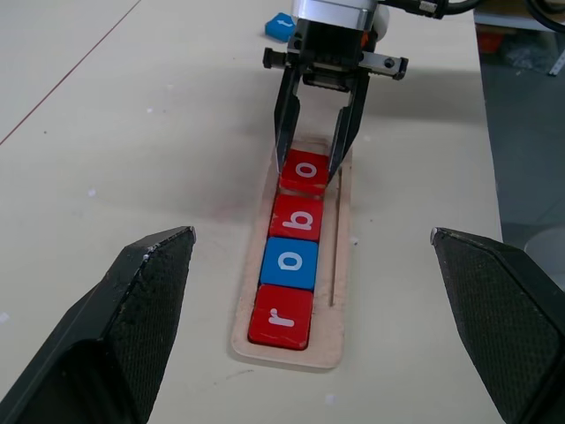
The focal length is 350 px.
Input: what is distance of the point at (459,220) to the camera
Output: 8.9 in
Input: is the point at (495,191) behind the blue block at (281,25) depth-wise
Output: No
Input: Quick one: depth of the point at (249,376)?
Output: 6.8 in
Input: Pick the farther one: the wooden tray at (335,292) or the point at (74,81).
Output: The point at (74,81)
